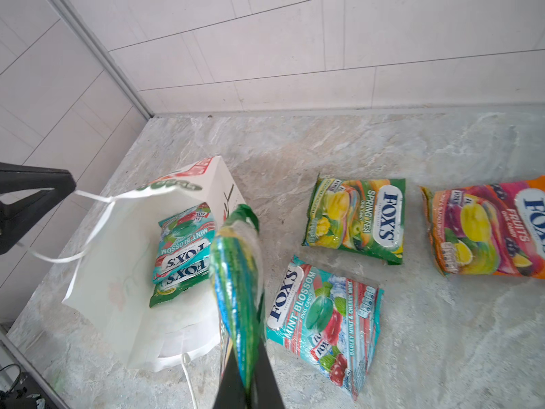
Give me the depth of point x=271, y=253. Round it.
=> Approx. 42 centimeters.
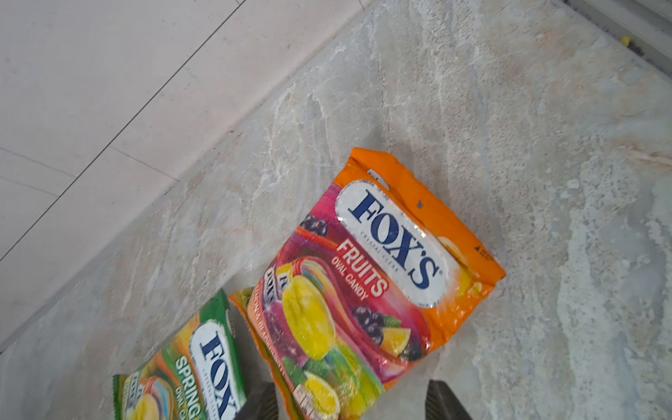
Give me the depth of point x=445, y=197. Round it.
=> Approx. 22 centimeters.
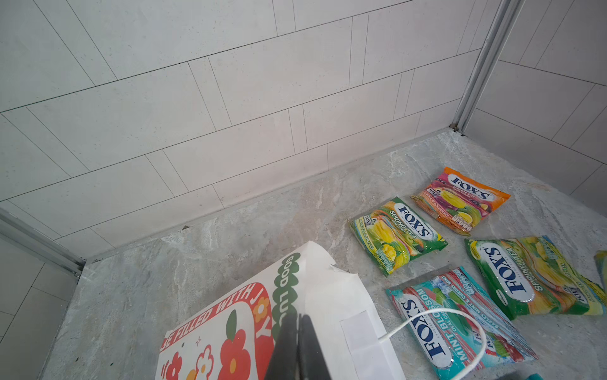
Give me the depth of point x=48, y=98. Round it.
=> Approx. 35 centimeters.
